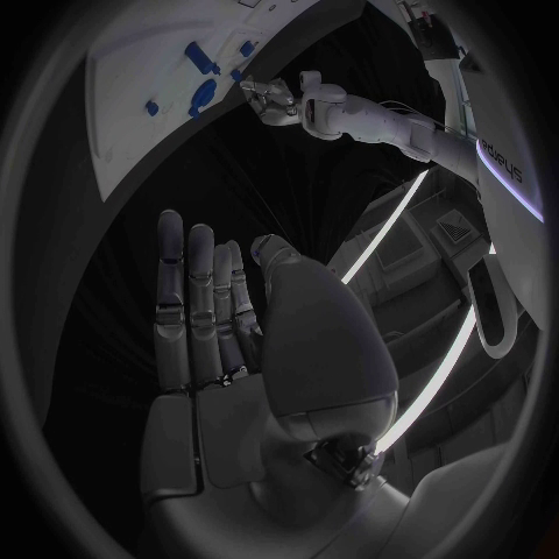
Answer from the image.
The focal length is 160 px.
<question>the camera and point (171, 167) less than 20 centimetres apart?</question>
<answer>No.</answer>
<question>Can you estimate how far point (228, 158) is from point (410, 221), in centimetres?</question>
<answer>272.1 centimetres.</answer>
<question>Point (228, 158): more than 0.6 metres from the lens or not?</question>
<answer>No.</answer>
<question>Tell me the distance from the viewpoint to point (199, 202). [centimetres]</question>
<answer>43.8 centimetres.</answer>
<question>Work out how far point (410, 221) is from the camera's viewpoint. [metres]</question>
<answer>1.880 metres.</answer>
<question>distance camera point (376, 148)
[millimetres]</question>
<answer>819 millimetres.</answer>
